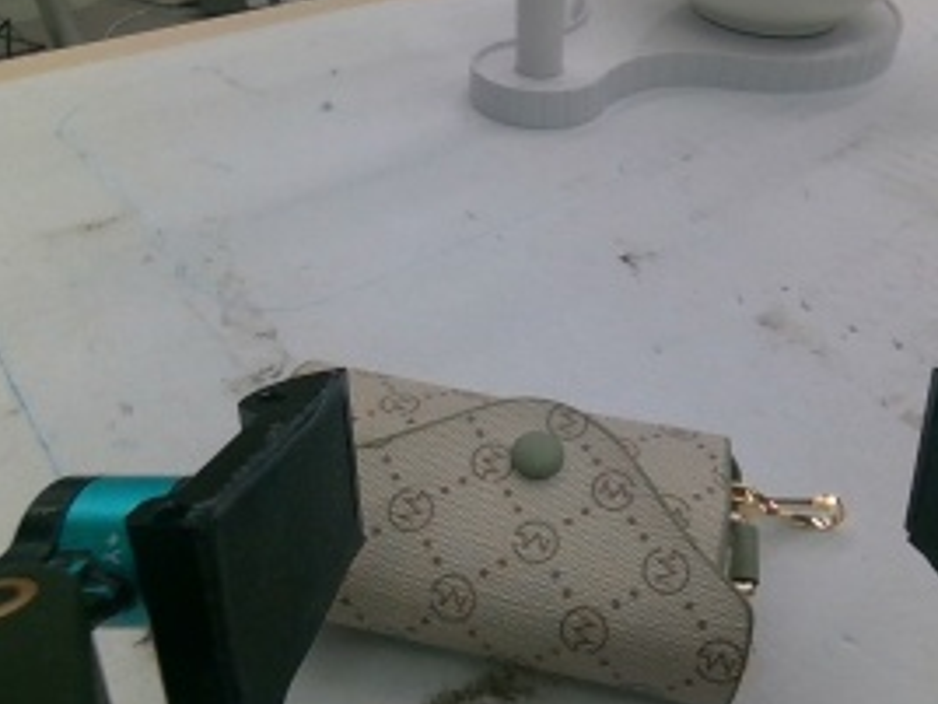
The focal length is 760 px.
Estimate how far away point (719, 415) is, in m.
0.206
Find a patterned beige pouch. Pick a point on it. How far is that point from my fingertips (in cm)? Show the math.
Where the fingertips would meet: pixel (632, 456), depth ≈ 11.4 cm
Patterned beige pouch: pixel (558, 555), depth ≈ 14.0 cm
Ahead = object depth - fingertip depth = 14.0 - 11.4 = 2.6 cm
Right of the fingertips ≈ -1.1 cm
Down from the fingertips ≈ 2.0 cm
Distance = sqrt(ahead^2 + right^2 + down^2) = sqrt(2.6^2 + (-1.1)^2 + 2.0^2) = 3.5 cm
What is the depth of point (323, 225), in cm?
25.5
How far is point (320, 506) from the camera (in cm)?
9.1
